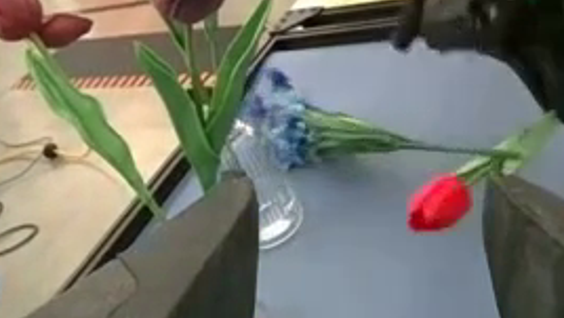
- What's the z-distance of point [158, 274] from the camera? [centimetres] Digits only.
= 7
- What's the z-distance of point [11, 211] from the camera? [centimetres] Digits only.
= 261
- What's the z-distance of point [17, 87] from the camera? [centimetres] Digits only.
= 358
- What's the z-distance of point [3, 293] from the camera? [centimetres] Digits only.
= 222
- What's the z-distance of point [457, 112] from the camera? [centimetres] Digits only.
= 65
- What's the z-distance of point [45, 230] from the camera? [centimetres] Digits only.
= 242
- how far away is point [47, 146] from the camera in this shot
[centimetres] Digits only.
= 290
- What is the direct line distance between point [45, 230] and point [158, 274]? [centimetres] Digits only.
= 249
